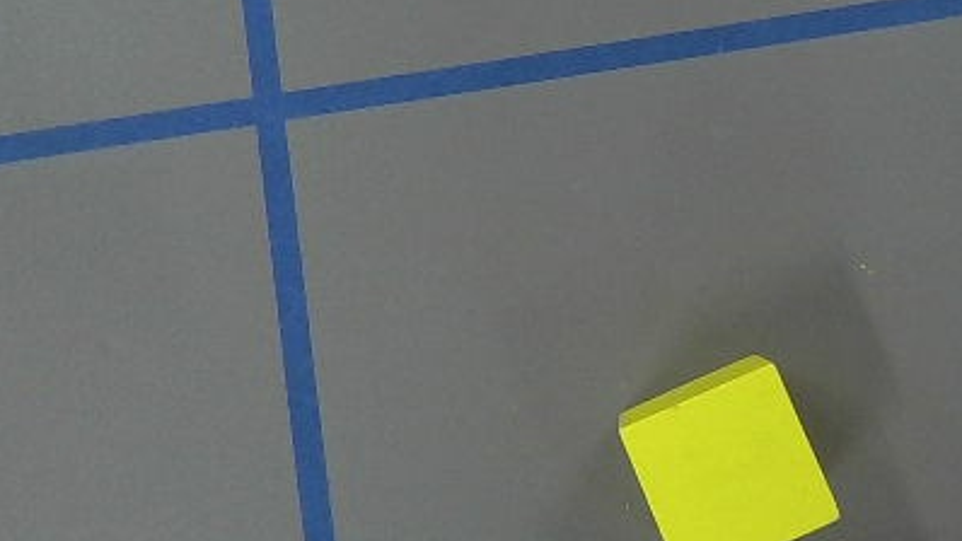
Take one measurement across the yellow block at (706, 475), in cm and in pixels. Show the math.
Actual span ≈ 5.0 cm
Edge pixels: (648, 501), (803, 433)
Apparent span = √((803 - 648)² + (501 - 433)²) = 169 px
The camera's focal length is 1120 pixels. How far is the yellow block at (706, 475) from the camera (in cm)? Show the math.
Distance from the camera = focal length · actual span / apparent span = 1120 · 5.0 / 169 = 33.1 cm
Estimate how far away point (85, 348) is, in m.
0.381
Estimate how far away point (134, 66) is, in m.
0.393
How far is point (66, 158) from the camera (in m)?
0.389
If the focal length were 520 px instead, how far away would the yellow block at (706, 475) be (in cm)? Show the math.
Distance from the camera = focal length · actual span / apparent span = 520 · 5.0 / 169 = 15.4 cm
